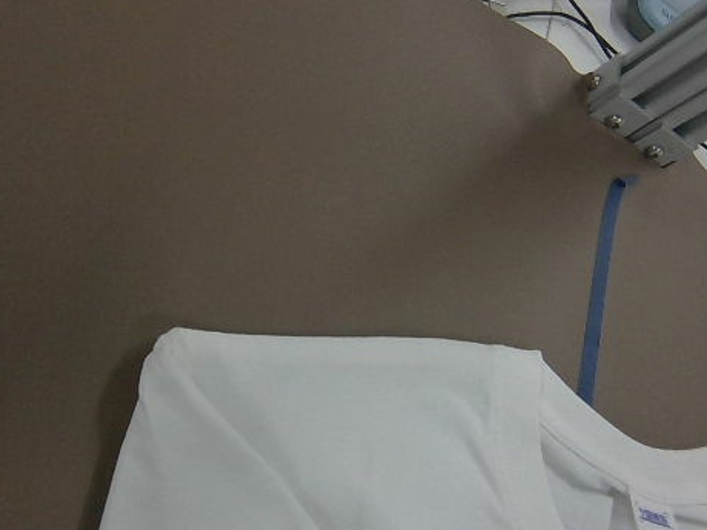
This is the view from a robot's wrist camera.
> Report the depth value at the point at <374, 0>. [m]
0.374 m
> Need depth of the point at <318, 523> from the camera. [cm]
25.6 cm
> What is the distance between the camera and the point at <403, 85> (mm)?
362 mm
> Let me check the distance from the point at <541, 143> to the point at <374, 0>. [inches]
4.7 in
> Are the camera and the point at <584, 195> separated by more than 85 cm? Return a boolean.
false
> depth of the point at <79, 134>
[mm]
263 mm
